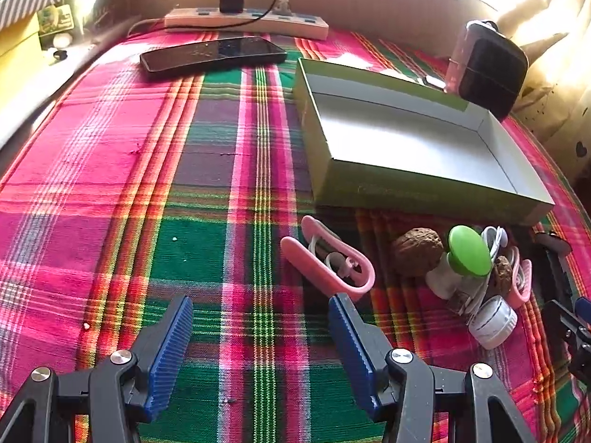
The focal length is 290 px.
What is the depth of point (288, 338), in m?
0.12
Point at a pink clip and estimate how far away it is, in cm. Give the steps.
Position in the image: (350, 263)
Edge pixels: (310, 281), (344, 243)
Size in the image = sqrt((344 - 310)**2 + (281 - 243)**2) = 51 px
Actual size ~ 2.5 cm
Distance = focal length * actual size / size in the image = 290 * 2.5 / 51 = 14.2 cm
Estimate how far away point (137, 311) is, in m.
0.12
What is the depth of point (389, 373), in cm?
7.1
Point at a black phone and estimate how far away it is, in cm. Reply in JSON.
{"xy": [232, 52], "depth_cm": 27.8}
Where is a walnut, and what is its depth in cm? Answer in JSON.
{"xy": [418, 250], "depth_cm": 13.0}
